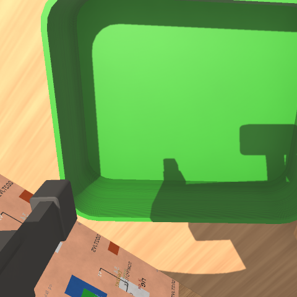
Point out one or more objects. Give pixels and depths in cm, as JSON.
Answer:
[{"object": "bin", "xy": [193, 105], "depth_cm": 30.7}]

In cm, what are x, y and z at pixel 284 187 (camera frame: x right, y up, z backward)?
(13.6, -3.9, -30.8)

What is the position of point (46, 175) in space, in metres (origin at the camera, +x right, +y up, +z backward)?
(-0.105, -0.028, -0.355)

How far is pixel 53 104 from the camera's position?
0.813 ft

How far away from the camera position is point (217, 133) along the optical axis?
0.32 metres

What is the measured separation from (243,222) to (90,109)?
0.578ft

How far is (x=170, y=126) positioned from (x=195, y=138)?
0.03m

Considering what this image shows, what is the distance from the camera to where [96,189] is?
1.053 feet

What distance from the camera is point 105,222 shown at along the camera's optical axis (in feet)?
1.22

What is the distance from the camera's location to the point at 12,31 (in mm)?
300

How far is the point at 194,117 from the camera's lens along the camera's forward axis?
312mm

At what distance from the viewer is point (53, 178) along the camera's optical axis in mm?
355

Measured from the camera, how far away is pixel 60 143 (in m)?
0.26

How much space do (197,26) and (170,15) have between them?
0.99 inches
